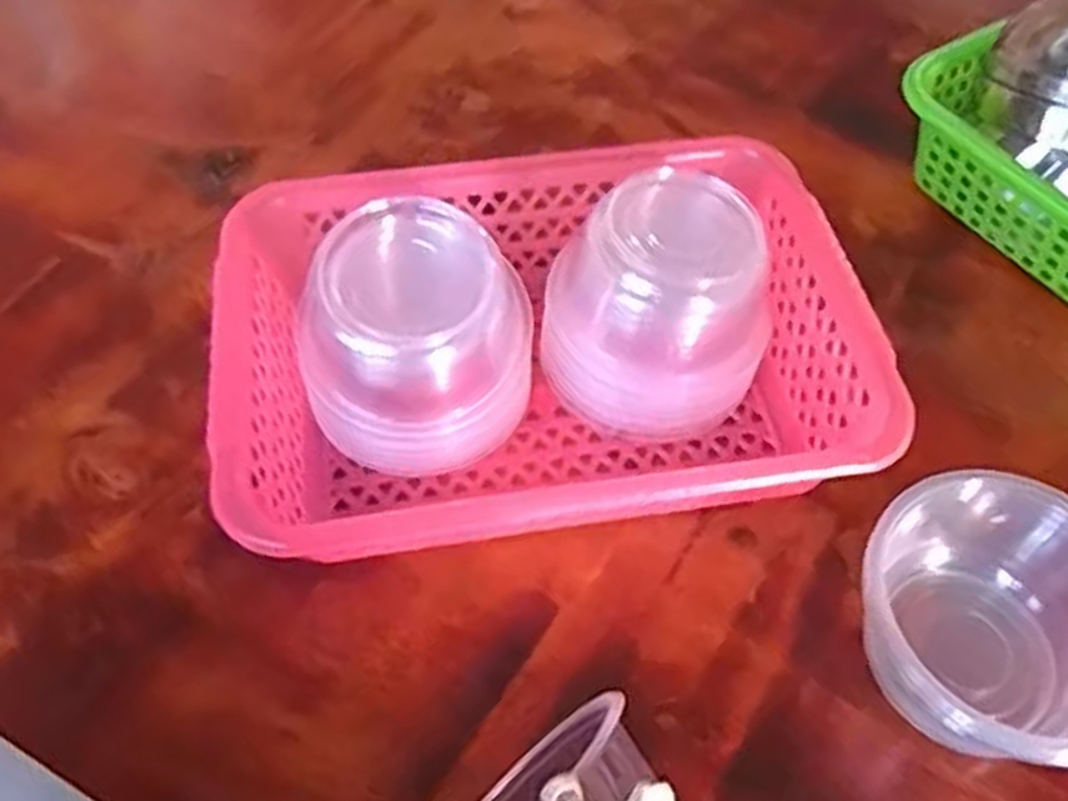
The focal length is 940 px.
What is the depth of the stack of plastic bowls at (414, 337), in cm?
46.4
